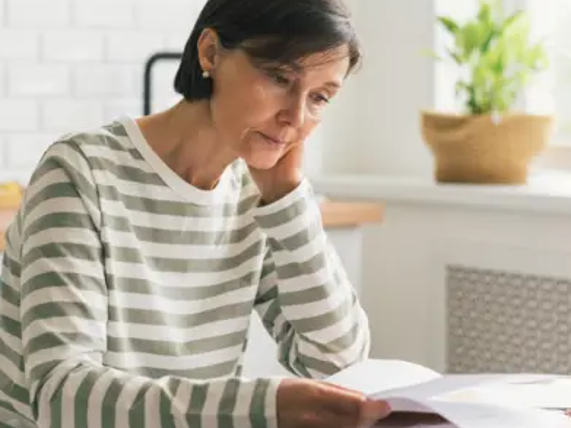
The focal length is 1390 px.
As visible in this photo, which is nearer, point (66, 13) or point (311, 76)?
point (311, 76)

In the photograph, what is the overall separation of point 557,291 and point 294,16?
159 centimetres

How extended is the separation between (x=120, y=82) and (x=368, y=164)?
734 millimetres

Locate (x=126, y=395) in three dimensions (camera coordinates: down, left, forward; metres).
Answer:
(0.18, 0.16, 1.40)

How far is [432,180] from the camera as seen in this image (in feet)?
11.4

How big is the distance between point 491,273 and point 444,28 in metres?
0.69

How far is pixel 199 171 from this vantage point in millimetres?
1748

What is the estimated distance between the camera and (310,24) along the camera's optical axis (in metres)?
1.59

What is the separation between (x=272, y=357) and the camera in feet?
9.68

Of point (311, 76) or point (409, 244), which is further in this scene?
point (409, 244)

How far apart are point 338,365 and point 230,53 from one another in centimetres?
46

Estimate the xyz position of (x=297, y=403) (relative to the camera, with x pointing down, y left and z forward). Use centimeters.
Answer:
(18, -1, 134)

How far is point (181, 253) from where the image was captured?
1.72 meters

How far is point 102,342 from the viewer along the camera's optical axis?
1521mm

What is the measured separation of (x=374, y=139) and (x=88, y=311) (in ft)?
7.51

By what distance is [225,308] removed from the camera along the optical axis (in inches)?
69.5

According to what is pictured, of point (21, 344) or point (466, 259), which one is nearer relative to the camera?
point (21, 344)

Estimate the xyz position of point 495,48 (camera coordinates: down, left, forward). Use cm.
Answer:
(-38, -49, 321)

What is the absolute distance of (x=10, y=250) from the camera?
1634 mm

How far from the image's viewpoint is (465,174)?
128 inches

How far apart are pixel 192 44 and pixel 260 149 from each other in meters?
0.18
